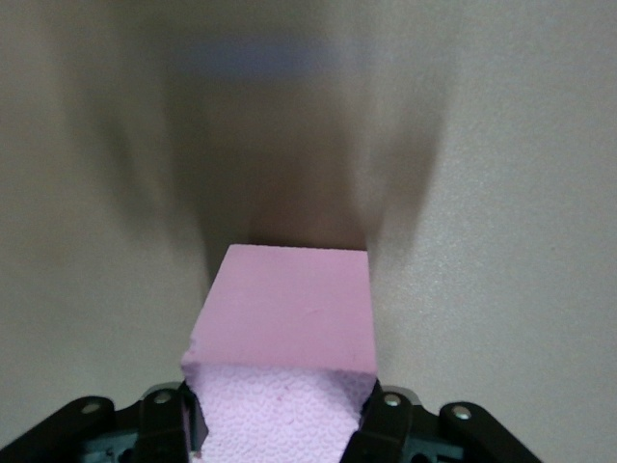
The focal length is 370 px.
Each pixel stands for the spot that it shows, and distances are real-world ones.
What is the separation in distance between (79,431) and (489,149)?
0.153m

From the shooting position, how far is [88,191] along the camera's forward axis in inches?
6.42

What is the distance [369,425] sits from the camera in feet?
0.320

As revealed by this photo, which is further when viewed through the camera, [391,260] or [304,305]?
[391,260]

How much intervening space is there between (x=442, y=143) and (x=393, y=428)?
0.095 metres

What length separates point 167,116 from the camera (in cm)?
14.3

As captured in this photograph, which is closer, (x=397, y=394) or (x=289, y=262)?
(x=397, y=394)

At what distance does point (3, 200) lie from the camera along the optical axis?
0.561 ft

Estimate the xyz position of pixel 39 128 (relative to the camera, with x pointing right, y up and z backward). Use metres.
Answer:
(-0.112, 0.044, -0.152)

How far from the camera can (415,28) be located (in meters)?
0.119

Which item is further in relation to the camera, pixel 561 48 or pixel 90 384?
pixel 90 384

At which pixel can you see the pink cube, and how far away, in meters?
(284,367), 0.109 meters

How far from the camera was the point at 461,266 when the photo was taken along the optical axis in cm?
15.6

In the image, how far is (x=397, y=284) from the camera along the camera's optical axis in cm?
16.5

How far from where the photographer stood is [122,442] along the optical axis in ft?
0.339

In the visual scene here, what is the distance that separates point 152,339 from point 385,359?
0.407ft

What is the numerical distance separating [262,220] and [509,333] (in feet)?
0.402

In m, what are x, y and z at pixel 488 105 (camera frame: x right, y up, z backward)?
(0.060, 0.044, -0.127)
